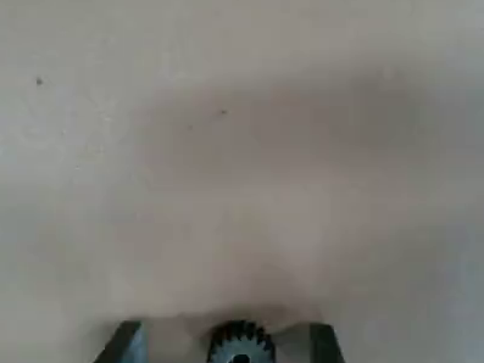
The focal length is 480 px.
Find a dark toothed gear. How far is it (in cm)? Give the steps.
Pixel: (242, 353)
Opposite edges: (207, 358), (274, 358)
Span in pixels = 274 − 207 = 67 px
Actual span ≈ 2.1 cm
Distance from the camera = focal length × actual span ÷ span in pixels = 480 × 2.1 ÷ 67 = 15.0 cm
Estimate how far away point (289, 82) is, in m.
0.14
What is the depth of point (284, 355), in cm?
15.6
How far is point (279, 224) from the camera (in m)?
0.15
